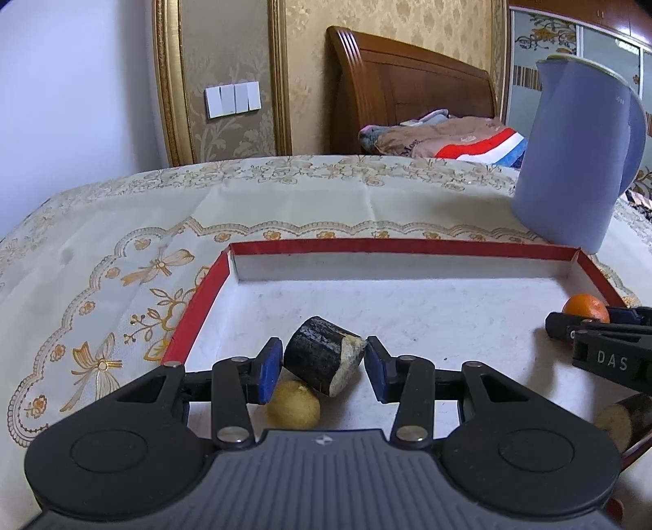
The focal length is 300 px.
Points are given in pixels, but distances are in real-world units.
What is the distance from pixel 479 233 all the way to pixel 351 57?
96.2 centimetres

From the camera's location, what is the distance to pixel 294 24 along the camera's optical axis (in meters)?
0.790

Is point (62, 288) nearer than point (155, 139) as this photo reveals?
Yes

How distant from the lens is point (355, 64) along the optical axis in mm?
933

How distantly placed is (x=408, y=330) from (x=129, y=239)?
12.41 inches

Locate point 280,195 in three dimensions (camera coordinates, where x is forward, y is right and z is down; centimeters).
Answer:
(37.7, -5.5, -9.6)

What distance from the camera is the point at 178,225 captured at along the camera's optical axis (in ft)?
1.067

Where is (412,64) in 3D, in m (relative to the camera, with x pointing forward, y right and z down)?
(1.165, 0.425, -0.982)

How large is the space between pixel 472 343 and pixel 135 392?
19.0 cm

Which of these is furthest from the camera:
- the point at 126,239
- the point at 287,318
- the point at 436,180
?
the point at 436,180

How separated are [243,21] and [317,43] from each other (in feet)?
1.111

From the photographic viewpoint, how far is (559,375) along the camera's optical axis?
15.2 centimetres

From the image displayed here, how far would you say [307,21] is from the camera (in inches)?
31.98

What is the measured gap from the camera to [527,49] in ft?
6.842

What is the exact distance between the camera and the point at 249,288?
0.229 meters

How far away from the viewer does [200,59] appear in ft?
2.058

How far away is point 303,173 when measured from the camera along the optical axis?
1.432 ft

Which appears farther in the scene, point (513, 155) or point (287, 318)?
point (513, 155)

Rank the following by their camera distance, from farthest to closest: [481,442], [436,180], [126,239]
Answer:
[436,180], [126,239], [481,442]

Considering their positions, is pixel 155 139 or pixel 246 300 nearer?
pixel 246 300

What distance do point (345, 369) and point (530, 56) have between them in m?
3.840

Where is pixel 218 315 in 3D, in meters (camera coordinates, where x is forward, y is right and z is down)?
(0.197, -0.071, 0.031)

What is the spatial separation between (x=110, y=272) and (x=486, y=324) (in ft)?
1.113
